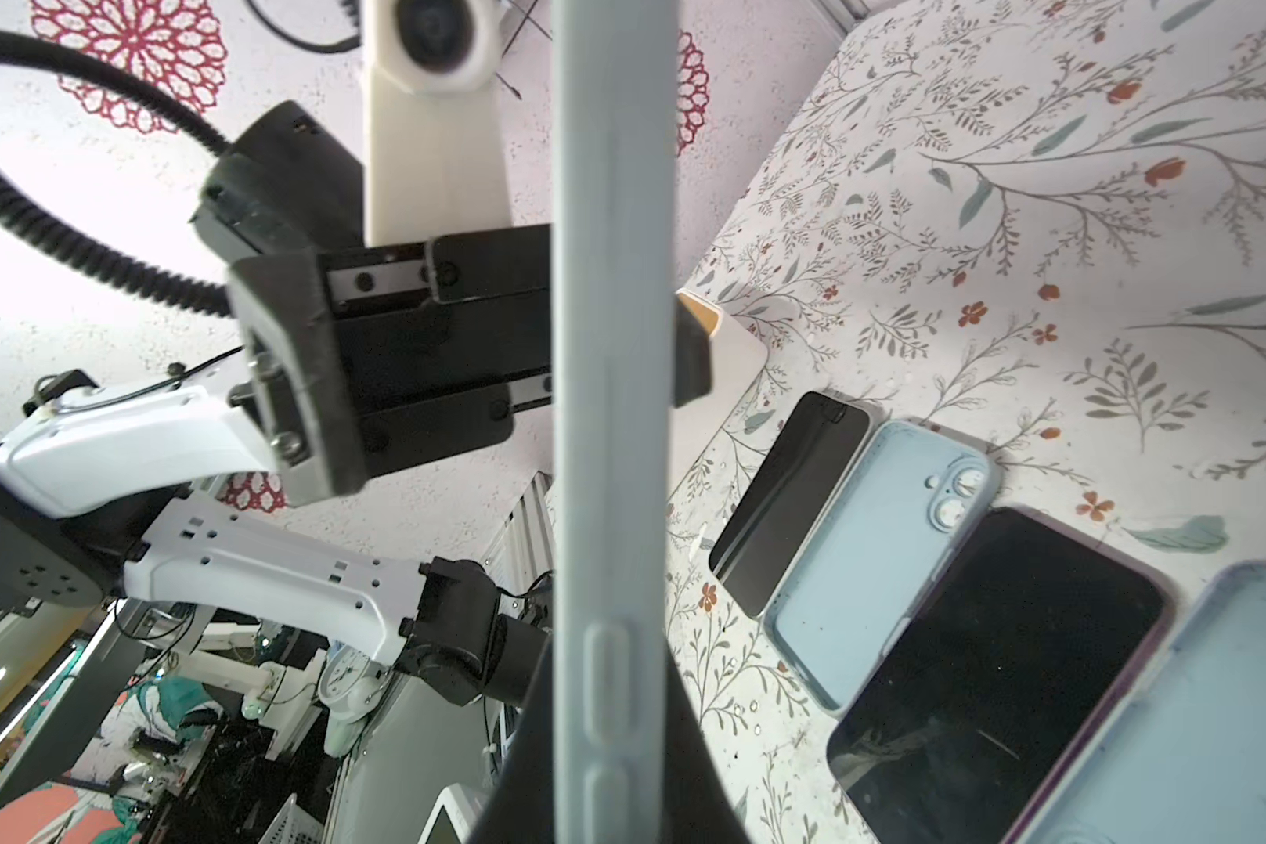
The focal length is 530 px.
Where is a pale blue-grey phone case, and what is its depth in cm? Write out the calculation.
Position in the image: (920, 483)
Edge pixels: (793, 666), (952, 440)
Apparent size = √((952 - 793)² + (666 - 440)²) = 276 px
True size ≈ 15.1 cm
Distance = focal length · true size / apparent size = 530 · 15.1 / 276 = 29.0 cm
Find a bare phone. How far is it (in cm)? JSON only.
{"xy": [1008, 665], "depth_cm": 22.3}
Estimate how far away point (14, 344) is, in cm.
59.3
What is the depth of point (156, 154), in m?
0.579
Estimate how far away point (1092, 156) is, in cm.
31.3
